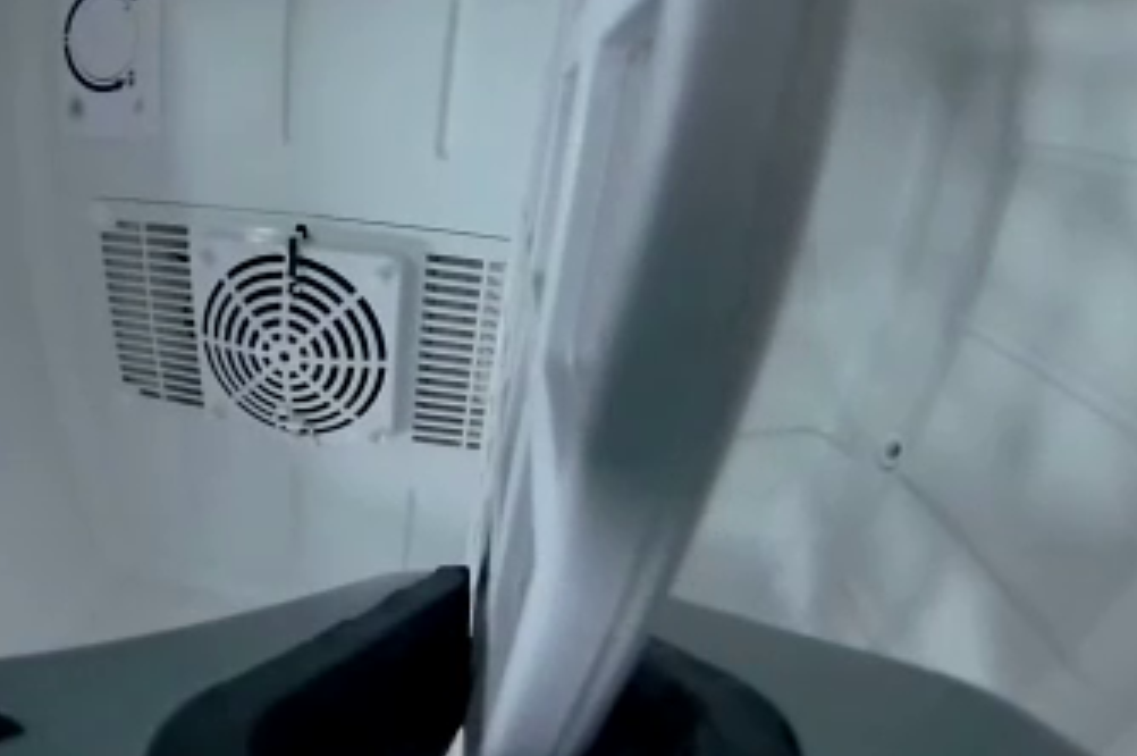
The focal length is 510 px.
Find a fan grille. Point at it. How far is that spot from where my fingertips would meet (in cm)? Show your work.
Where the fingertips would meet: at (464, 560), depth ≈ 10.7 cm
Fan grille: at (294, 342), depth ≈ 20.2 cm
Ahead = object depth - fingertip depth = 20.2 - 10.7 = 9.5 cm
Right of the fingertips ≈ -7.6 cm
Down from the fingertips ≈ -4.4 cm
Total distance = sqrt(ahead^2 + right^2 + down^2) = sqrt(9.5^2 + (-7.6)^2 + (-4.4)^2) = 12.9 cm
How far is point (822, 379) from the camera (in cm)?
20.5
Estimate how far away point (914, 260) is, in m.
0.176
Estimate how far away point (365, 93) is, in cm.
16.8
